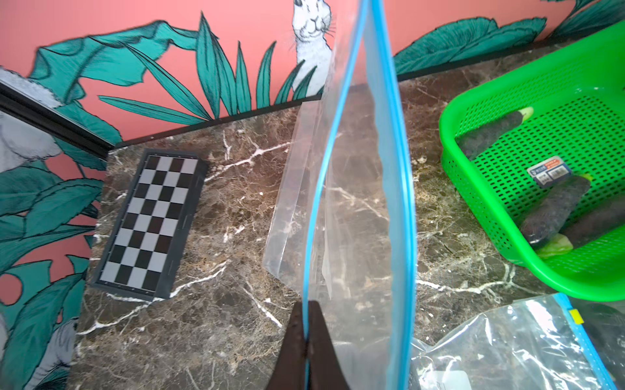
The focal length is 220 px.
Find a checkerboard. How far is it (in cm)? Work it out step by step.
Position in the image: (144, 249)
Endpoints: (120, 213), (187, 234)
Size in pixels = √((187 - 120)² + (234 - 213)²) = 70 px
Physical size ≈ 13.0 cm
Distance = focal length × physical size / size in pixels = 220 × 13.0 / 70 = 40.9 cm
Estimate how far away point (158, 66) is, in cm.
39.5
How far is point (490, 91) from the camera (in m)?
0.309
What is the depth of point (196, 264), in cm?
39.1
